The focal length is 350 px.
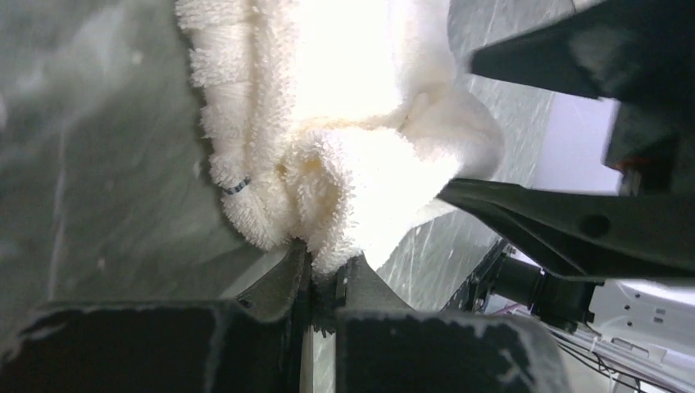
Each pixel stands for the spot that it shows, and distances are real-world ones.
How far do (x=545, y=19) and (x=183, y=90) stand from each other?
470 mm

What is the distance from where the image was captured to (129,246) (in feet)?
0.343

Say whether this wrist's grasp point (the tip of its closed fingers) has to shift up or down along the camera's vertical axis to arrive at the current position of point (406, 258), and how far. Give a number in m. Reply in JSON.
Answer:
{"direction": "down", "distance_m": 0.029}

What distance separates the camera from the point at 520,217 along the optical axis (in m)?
0.153

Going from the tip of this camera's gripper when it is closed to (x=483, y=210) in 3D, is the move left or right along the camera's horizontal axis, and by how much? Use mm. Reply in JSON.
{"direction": "right", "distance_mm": 72}

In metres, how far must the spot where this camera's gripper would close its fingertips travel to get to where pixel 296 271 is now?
0.051

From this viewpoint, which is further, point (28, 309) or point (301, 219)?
point (301, 219)

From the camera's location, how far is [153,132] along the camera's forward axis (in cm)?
10.1

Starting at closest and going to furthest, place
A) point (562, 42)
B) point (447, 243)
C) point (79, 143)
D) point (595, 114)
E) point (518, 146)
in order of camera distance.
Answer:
point (79, 143), point (562, 42), point (447, 243), point (518, 146), point (595, 114)

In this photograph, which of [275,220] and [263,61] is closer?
[263,61]

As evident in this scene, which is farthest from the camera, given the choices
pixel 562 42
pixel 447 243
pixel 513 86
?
pixel 513 86

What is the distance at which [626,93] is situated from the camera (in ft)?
0.562

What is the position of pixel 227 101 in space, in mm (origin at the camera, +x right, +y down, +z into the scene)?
(-37, -31, 111)

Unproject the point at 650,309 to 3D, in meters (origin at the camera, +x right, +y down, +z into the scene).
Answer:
(0.340, 0.124, 0.391)

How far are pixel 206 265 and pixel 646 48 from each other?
19.7cm

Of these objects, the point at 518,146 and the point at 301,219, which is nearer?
the point at 301,219

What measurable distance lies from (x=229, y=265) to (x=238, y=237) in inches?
0.46

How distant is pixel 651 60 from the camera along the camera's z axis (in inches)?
5.92

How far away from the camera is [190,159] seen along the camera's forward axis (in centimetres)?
11.3

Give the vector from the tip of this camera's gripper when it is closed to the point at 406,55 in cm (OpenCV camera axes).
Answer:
(3.5, -8.7, 2.1)

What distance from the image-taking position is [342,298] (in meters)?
0.082

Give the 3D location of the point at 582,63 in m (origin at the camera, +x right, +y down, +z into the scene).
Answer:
(0.111, -0.064, 0.165)

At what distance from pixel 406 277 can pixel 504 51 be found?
0.179 metres

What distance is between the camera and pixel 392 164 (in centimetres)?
12.3

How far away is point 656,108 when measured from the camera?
0.478 ft

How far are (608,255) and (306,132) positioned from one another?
12.1cm

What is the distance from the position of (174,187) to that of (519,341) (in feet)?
0.350
